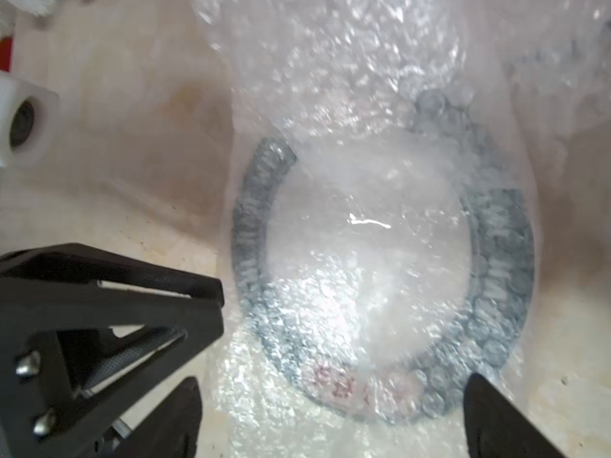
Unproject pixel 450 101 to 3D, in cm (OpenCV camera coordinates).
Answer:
(8.1, -6.6, 17.2)

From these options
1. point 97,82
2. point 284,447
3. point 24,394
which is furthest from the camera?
point 97,82

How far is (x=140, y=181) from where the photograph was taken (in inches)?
12.83

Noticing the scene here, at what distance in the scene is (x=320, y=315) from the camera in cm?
21.8

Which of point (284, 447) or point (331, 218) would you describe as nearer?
point (331, 218)

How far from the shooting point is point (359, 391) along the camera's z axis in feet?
0.675

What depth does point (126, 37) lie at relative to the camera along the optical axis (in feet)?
1.124

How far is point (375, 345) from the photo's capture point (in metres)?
0.199

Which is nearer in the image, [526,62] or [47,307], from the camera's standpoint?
[47,307]

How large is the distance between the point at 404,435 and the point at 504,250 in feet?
0.382

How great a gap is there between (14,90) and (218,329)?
0.120 metres

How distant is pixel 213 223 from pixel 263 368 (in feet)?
0.371

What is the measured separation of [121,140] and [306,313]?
0.266 m

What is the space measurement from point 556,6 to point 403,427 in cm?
22.5

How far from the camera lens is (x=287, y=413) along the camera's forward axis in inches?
9.28

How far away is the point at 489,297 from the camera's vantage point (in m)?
0.167

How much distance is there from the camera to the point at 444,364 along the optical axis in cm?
18.0

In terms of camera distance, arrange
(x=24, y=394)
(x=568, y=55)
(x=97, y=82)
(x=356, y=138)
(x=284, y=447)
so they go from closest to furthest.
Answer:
(x=24, y=394)
(x=568, y=55)
(x=356, y=138)
(x=284, y=447)
(x=97, y=82)

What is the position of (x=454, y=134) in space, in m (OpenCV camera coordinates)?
(0.082, -0.049, 0.172)

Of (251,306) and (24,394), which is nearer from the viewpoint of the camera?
(24,394)

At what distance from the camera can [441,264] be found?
178 mm

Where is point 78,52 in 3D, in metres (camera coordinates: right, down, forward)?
(-0.268, -0.196, 0.391)

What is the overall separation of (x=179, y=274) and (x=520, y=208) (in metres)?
0.178
